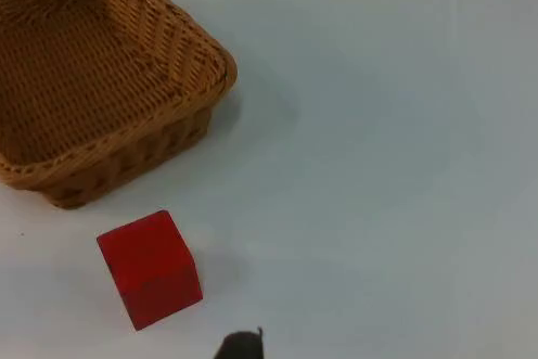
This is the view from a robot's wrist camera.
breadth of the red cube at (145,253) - 4.7cm.
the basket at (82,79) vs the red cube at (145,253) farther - The basket.
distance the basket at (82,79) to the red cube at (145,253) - 24.0cm.
